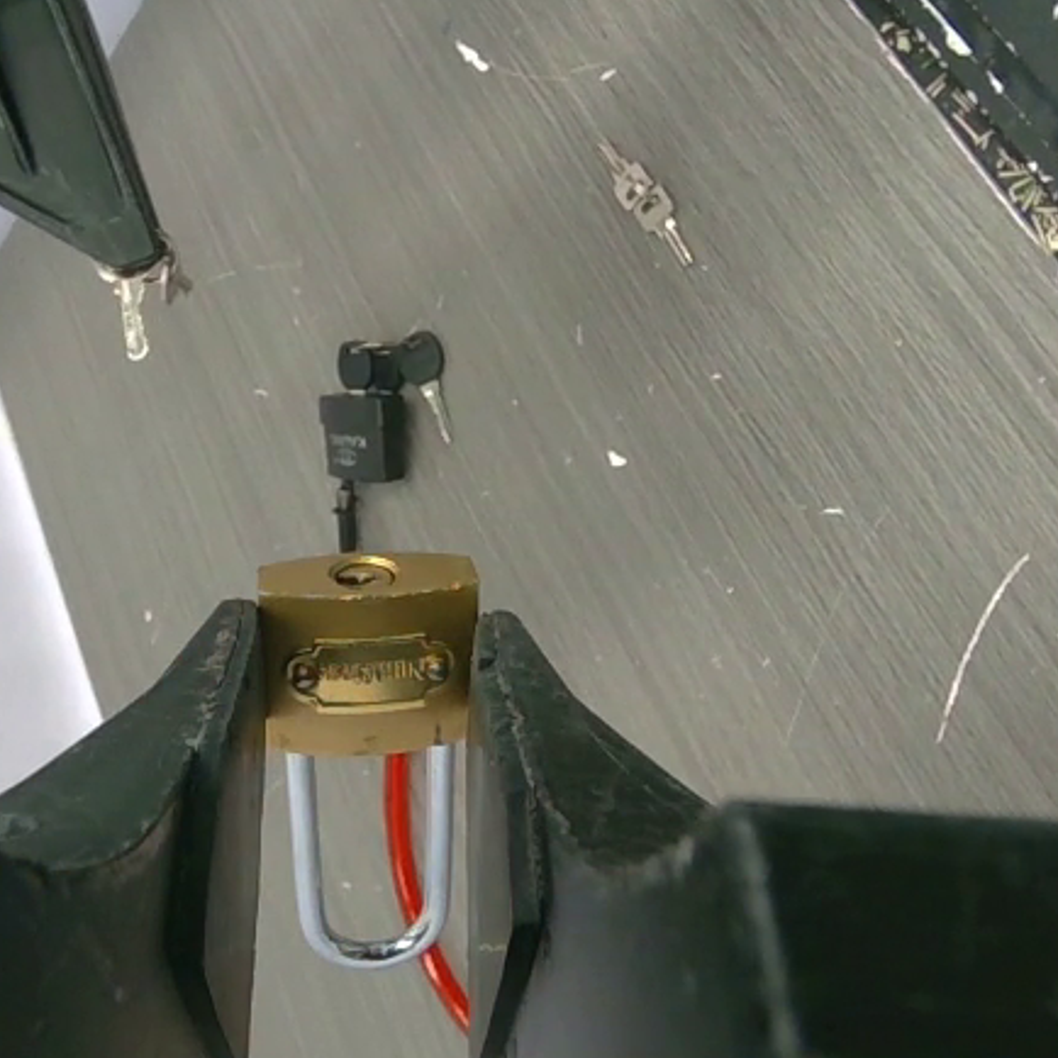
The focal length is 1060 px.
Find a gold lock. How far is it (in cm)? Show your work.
Pixel: (369, 615)
Opposite edges: (368, 554), (368, 754)
Span in pixels = 754 - 554 = 200 px
Actual span ~ 2.7 cm
Depth = focal length * actual span / span in pixels = 1060 * 2.7 / 200 = 14.3 cm
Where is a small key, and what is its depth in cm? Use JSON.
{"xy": [420, 357], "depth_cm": 58.7}
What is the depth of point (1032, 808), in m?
0.385
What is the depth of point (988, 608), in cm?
39.4
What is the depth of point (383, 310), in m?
0.614
